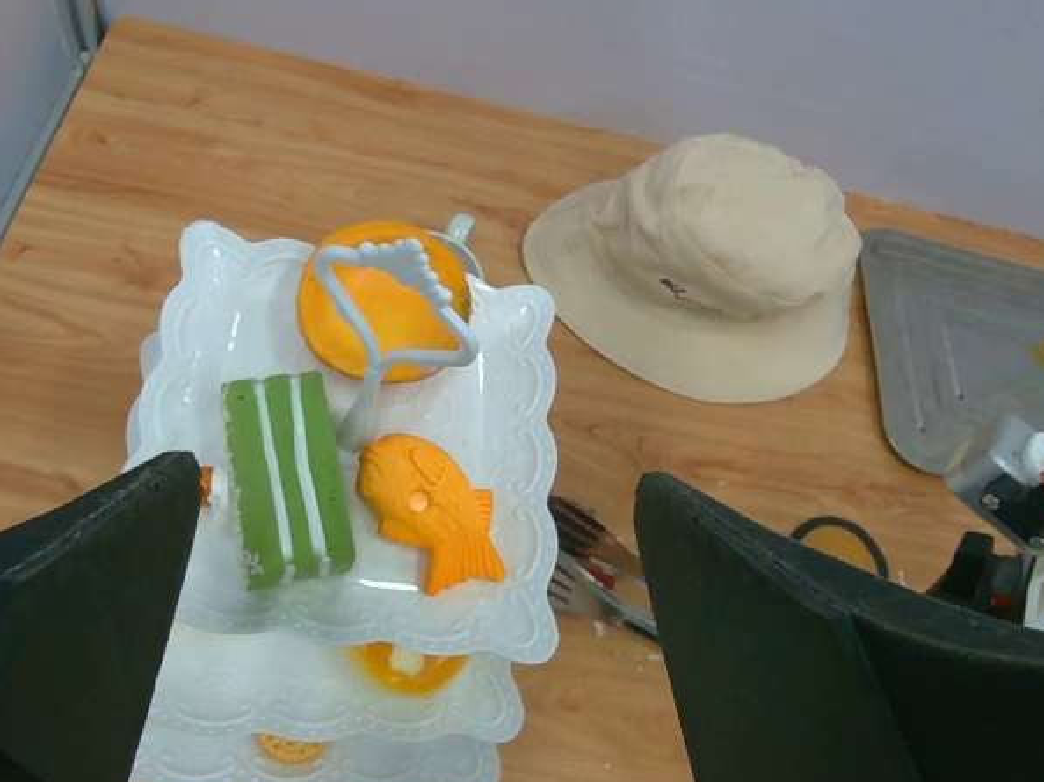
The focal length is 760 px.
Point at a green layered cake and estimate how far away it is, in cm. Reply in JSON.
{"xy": [278, 424], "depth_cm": 24.1}
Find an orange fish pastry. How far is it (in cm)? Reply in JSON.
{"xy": [435, 512], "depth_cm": 25.1}
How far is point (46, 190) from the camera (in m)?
0.601
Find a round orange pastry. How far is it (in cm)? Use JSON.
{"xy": [413, 673], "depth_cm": 33.1}
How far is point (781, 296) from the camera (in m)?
0.554
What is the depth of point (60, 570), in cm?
9.3
